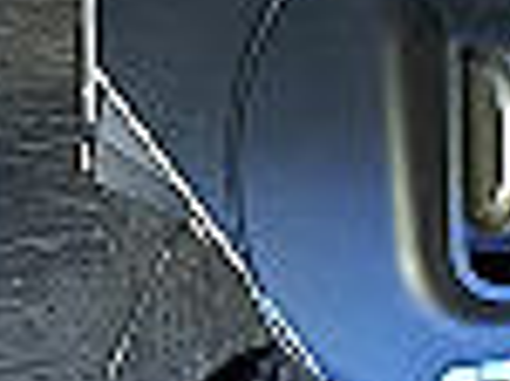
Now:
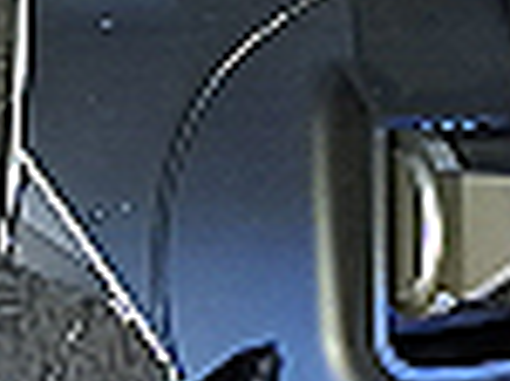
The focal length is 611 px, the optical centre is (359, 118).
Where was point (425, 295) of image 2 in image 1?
[506, 208]
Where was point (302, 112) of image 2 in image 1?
[372, 26]
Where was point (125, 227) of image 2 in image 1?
[200, 141]
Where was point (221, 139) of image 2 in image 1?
[290, 55]
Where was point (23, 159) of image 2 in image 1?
[98, 78]
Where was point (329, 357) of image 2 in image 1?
[406, 275]
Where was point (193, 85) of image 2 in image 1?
out of view
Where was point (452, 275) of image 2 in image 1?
out of view
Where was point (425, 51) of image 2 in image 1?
out of view
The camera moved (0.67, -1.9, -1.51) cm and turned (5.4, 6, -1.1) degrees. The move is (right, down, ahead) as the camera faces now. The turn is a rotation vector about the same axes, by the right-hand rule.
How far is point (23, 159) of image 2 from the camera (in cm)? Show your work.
In image 1: (98, 78)
Lens distortion: small
Without the rotation = (98, 78) rotated by (-5.4, -6, 1.1) degrees = (19, 129)
Disparity in y = 129 - 159 = -30 px
Pixels from centre = 129 - 118 = 11 px
Depth = (focal length · move down - pixels from centre · move ahead) / disparity = (611 · (-1.9) - 11 · (-1.51)) / (-30) = (-1160.9 - (-16.61)) / (-30) = -1144.29 / (-30) = 38.1 cm
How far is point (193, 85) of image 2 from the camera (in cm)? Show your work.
In image 1: out of view, so can't triangulate
Depth ≈ 41.8 cm
